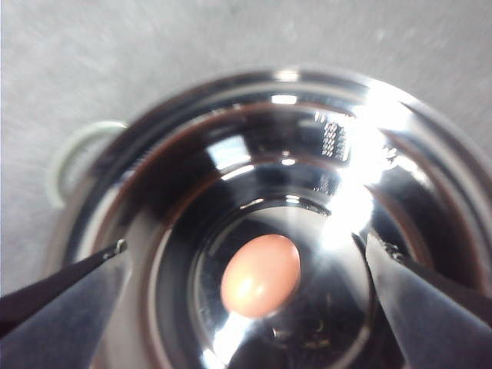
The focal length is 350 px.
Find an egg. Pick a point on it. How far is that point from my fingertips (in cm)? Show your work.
Where the fingertips would meet: pixel (251, 250), depth ≈ 13.4 cm
Egg: pixel (260, 275), depth ≈ 20.7 cm
Forward = object depth − fingertip depth = 20.7 − 13.4 = 7.3 cm
Right of the fingertips ≈ 0.5 cm
Down from the fingertips ≈ 2.9 cm
Straight-line distance = √(forward² + right² + down²) = √(7.3² + 0.5² + 2.9²) = 7.9 cm
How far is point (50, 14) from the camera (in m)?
0.474
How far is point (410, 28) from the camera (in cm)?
37.8
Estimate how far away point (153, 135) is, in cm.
20.1
